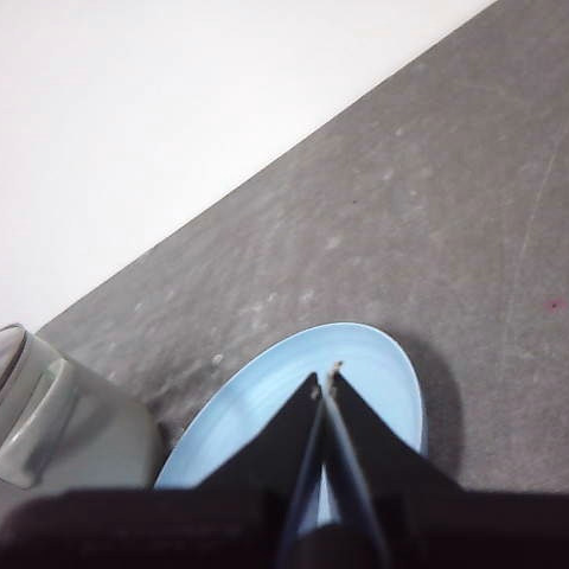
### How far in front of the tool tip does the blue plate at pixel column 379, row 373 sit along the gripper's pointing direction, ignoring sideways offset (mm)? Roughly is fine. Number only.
154

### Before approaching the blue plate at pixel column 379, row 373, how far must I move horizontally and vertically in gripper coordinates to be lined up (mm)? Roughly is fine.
32 right, then 89 down

